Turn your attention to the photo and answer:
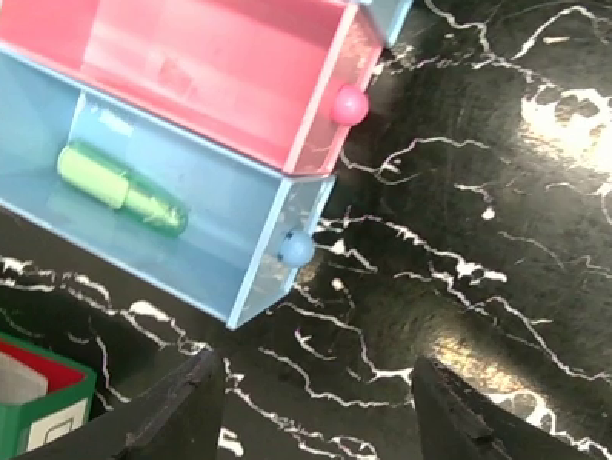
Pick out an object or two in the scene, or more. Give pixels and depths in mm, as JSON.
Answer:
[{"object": "end light blue bin", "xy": [33, 168], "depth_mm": 357}, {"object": "green stick", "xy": [122, 186], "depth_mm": 353}, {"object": "pink bin", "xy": [179, 45], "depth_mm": 351}]

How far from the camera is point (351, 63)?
11.05 inches

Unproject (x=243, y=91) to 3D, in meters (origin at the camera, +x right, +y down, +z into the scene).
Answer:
(-0.034, -0.076, 0.342)

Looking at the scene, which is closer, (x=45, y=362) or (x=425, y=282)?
(x=425, y=282)

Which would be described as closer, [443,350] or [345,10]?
[345,10]

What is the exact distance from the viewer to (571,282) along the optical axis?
304 mm

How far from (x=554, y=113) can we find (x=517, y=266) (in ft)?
0.26

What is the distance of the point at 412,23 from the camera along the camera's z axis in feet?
1.05

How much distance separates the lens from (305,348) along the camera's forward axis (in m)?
0.35

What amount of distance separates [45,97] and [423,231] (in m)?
0.22

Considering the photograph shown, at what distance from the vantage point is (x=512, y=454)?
8.2cm

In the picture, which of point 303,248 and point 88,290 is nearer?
point 303,248

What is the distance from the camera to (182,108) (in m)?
0.35

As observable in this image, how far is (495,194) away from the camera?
1.026ft

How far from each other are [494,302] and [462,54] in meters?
0.13

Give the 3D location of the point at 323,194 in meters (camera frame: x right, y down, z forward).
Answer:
(0.010, -0.019, 0.329)

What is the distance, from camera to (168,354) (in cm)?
37.0

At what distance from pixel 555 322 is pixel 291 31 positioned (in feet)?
0.68
